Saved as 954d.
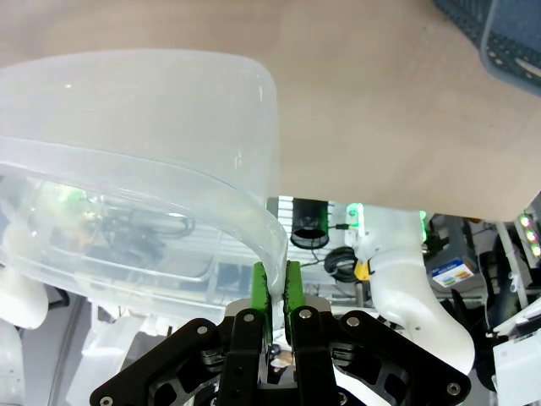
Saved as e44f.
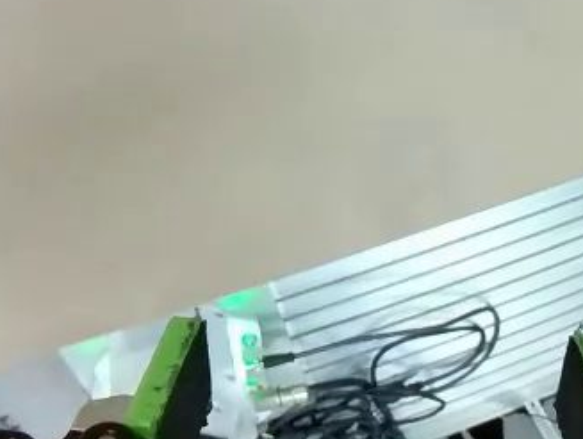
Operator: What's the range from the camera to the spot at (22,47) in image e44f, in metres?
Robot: 0.363 m.
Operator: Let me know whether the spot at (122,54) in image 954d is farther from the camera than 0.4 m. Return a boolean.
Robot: False
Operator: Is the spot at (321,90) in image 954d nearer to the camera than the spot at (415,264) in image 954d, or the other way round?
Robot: The spot at (321,90) in image 954d.
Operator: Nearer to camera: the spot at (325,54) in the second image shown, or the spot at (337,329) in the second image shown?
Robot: The spot at (325,54) in the second image shown.
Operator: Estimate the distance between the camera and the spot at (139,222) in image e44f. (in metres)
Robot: 0.445 m.
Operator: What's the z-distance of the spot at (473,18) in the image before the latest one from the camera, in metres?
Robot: 0.165 m.
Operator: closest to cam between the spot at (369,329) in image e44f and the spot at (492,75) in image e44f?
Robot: The spot at (492,75) in image e44f.
